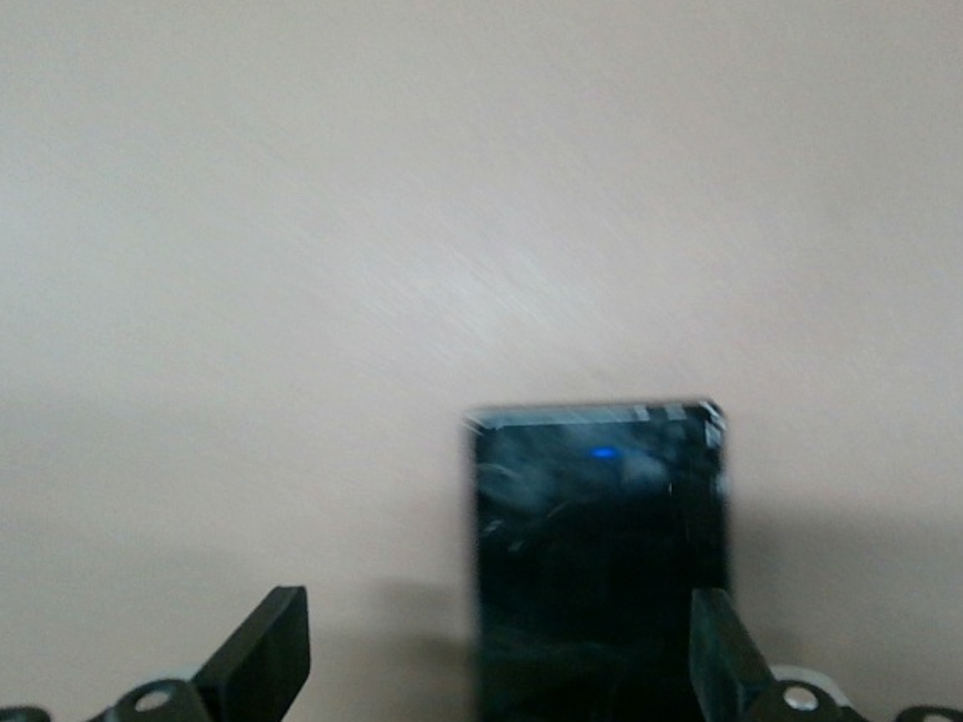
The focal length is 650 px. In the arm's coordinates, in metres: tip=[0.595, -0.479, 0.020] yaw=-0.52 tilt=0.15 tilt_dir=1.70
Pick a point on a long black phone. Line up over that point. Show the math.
Long black phone: pixel (595, 570)
Going straight down, the gripper lands at: (513, 574)
Offset right in the image ≈ 0.024 m
Offset up in the image ≈ 0.001 m
Image right, in the arm's axes = (cos(yaw), sin(yaw)) = (cos(-0.52), sin(-0.52)) = (0.868, -0.497)
Image up, in the arm's axes = (-sin(yaw), cos(yaw)) = (0.497, 0.868)
Move = offset right × image right + offset up × image up = 0.024 × (0.868, -0.497) + 0.001 × (0.497, 0.868) = (0.021, -0.011) m
New position = tip + move = (0.595, -0.479) + (0.021, -0.011) = (0.616, -0.490) m
Length of the move = √(0.021² + (-0.011)²) = 0.024 m
Lined up already (within 0.02 m)? 0.024 ≥ 0.02, so no
